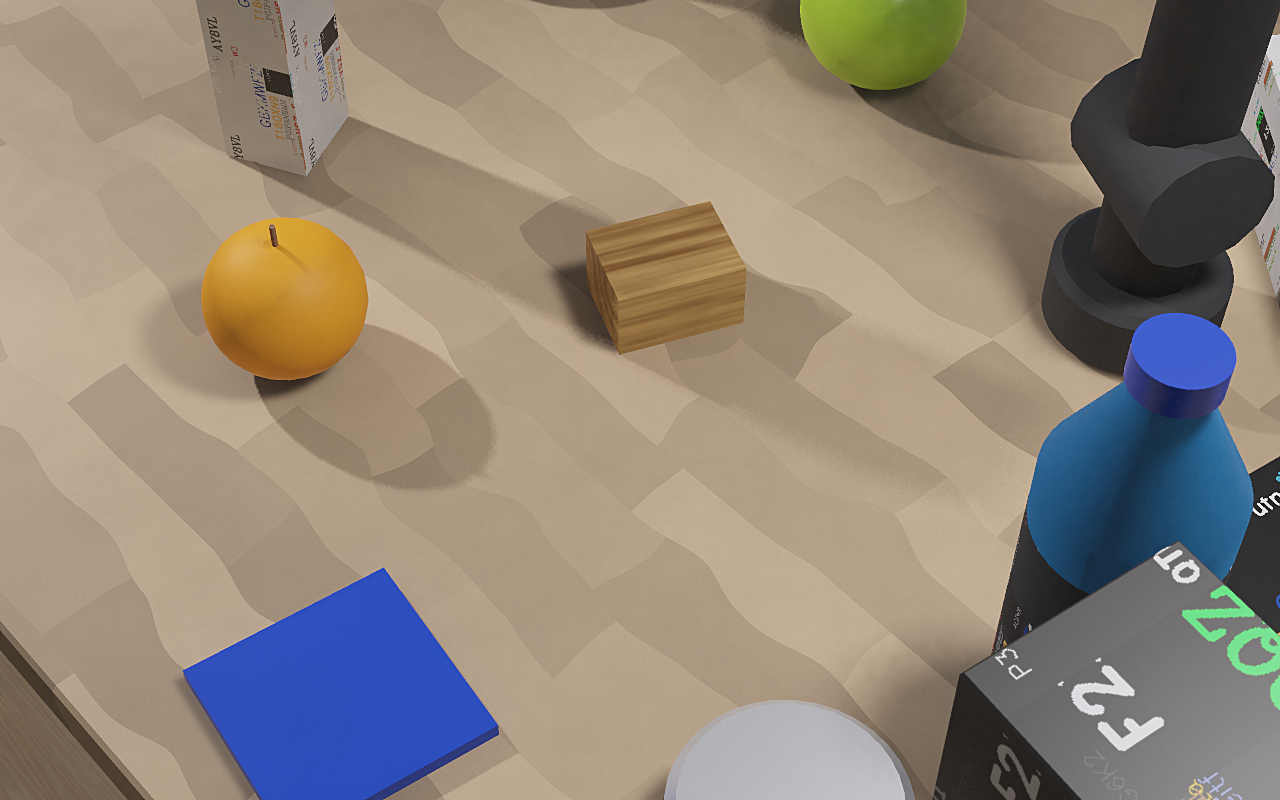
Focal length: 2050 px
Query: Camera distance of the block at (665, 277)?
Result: That's 84.9 cm.
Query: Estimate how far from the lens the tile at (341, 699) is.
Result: Estimated at 74.6 cm.
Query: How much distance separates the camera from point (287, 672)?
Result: Looks like 75.4 cm.
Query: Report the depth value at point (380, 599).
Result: 77.5 cm or so.
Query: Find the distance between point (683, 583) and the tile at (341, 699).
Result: It's about 13.7 cm.
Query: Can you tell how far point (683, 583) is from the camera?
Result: Point (683, 583) sits about 78.8 cm away.
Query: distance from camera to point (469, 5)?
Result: Maybe 101.7 cm.
